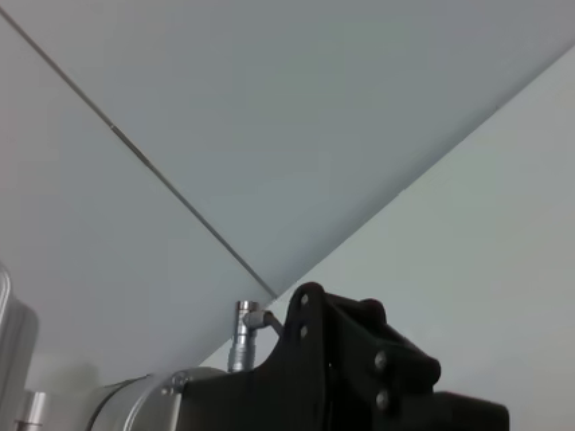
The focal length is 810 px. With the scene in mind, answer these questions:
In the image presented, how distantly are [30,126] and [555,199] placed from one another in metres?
0.41

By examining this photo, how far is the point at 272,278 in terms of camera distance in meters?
0.75

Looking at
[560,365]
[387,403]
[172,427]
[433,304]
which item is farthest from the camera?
[433,304]

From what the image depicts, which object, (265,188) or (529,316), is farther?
(265,188)

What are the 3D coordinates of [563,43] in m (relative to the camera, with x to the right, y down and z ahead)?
(0.256, -0.159, 0.739)

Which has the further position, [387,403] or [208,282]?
[208,282]

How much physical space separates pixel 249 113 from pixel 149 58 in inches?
3.71

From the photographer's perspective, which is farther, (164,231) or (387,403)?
(164,231)

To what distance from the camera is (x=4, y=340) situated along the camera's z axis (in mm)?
247

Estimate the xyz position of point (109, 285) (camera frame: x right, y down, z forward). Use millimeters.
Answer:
(-152, 59, 710)

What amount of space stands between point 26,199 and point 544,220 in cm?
40.3

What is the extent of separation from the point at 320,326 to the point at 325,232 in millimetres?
573

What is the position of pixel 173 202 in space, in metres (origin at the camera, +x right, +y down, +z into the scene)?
(-0.097, -0.012, 0.700)

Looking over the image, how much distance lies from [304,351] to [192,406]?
0.06 metres

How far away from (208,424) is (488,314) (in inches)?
14.36

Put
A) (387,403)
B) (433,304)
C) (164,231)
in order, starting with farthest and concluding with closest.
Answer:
(164,231) → (433,304) → (387,403)

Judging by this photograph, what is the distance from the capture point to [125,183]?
2.241 feet

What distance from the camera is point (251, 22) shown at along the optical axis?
66.0 centimetres

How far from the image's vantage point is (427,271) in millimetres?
631

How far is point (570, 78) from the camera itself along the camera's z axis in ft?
2.29

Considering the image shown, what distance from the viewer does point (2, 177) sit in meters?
0.66

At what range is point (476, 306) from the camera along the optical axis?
56.5 centimetres

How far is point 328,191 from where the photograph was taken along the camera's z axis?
28.93 inches
